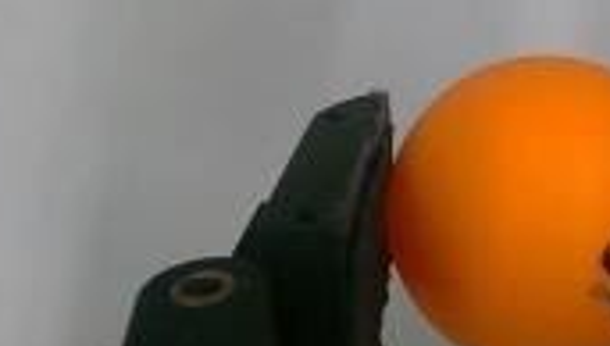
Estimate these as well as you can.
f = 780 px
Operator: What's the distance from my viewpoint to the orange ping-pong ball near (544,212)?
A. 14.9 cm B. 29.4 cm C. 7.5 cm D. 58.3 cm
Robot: C
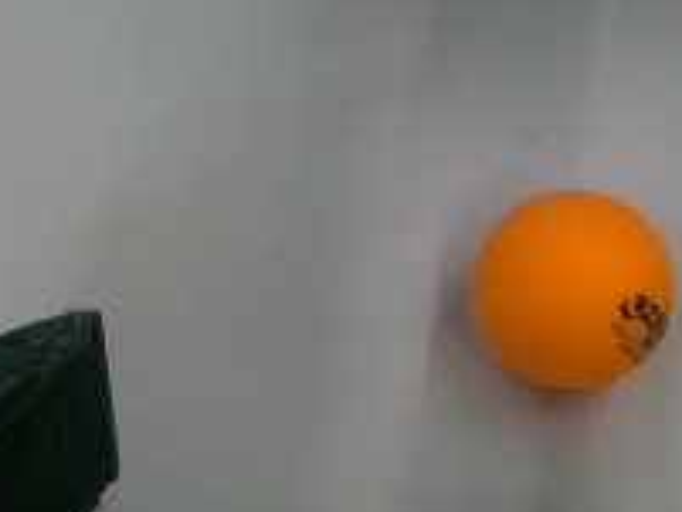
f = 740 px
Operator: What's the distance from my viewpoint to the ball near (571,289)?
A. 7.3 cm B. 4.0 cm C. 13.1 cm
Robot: C
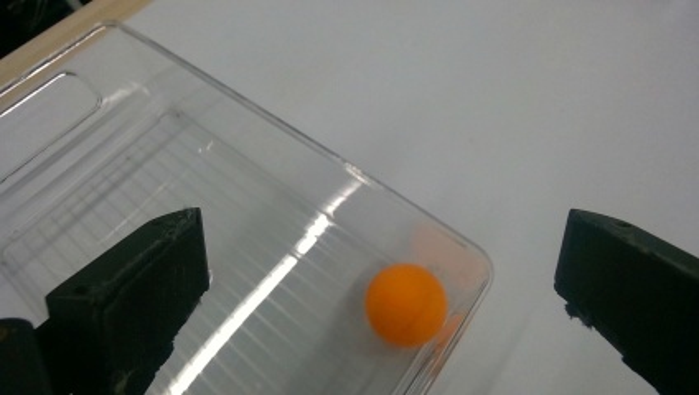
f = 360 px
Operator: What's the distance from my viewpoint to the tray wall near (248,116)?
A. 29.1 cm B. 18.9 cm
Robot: B
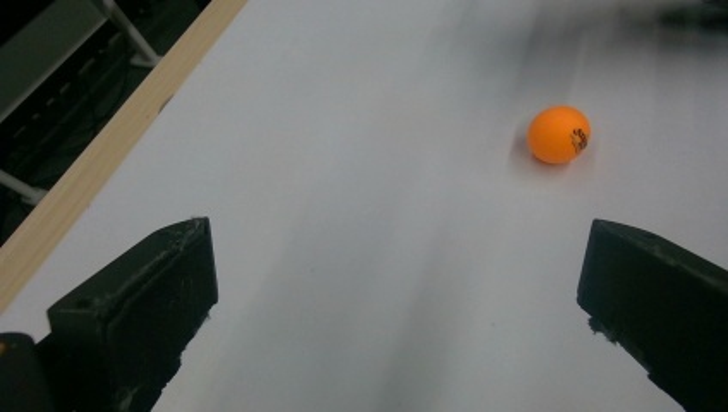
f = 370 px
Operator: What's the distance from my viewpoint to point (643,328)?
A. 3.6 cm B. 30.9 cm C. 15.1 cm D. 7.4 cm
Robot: D
